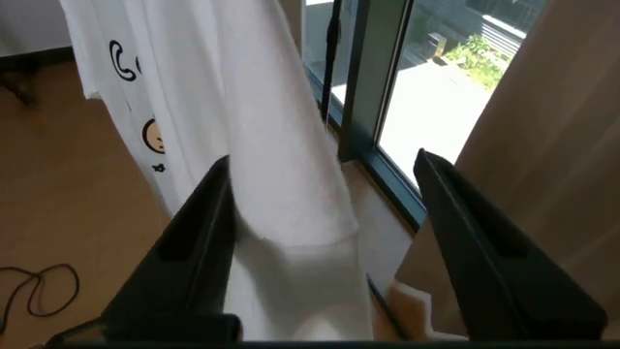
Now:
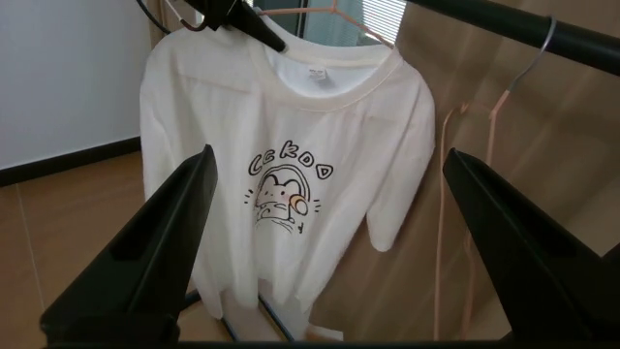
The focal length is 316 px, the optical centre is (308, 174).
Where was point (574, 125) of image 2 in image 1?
out of view
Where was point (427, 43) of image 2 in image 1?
out of view
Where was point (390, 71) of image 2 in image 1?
out of view
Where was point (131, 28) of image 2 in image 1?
out of view
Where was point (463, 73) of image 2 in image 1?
out of view
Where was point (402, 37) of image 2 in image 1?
out of view
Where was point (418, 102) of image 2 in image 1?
out of view
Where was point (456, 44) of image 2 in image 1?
out of view
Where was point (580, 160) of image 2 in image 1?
out of view
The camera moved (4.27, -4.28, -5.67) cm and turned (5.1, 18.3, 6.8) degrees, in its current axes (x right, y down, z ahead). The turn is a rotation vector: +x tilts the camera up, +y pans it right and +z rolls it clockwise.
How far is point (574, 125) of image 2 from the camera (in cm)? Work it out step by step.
Match in image 1: out of view, so can't triangulate
Depth by eye ≈ 41.3 cm
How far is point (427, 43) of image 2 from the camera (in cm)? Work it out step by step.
Match in image 1: out of view, so can't triangulate
Depth by eye ≈ 51.9 cm
